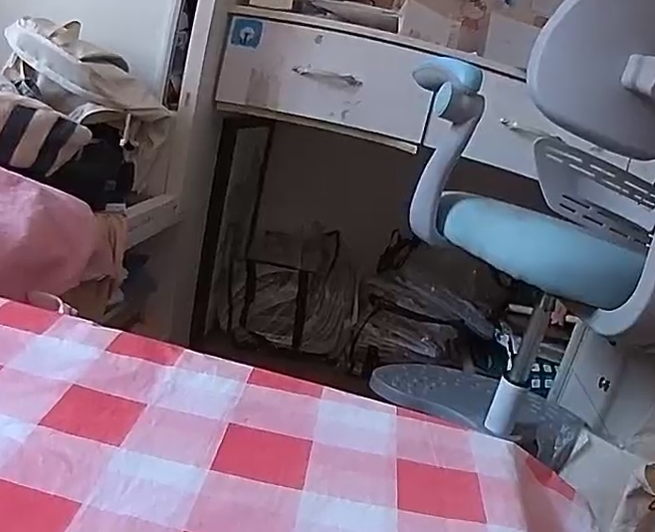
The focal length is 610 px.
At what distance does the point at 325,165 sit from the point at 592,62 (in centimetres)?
114.1

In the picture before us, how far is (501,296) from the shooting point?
5.423ft

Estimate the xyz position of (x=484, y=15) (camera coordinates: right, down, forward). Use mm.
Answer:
(423, -717, 1574)

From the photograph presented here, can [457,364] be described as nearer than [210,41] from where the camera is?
No

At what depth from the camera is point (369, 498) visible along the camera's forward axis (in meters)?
0.348

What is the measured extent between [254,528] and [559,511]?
258mm

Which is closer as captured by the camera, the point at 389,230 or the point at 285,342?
the point at 285,342

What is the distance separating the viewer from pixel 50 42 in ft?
3.172

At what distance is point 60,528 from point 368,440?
0.218m

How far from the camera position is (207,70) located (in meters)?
1.149

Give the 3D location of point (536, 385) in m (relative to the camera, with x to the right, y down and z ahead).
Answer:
(0.502, 0.269, 1.396)

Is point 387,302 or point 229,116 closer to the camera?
point 229,116

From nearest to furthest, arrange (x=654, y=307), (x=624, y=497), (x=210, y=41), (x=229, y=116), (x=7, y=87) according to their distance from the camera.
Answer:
1. (x=654, y=307)
2. (x=624, y=497)
3. (x=7, y=87)
4. (x=210, y=41)
5. (x=229, y=116)

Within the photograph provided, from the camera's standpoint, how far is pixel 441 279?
63.54 inches

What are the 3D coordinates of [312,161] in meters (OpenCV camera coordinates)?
(-0.043, -0.302, 1.752)

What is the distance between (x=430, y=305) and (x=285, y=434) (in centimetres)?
118.1

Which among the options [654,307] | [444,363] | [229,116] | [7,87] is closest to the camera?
[654,307]

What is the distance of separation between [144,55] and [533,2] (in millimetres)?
1033

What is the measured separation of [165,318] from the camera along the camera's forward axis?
129.5 cm

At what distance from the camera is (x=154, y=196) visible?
116.5 cm

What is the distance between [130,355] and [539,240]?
19.29 inches

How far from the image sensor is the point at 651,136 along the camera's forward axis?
664 mm

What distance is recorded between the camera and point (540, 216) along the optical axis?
0.743 metres
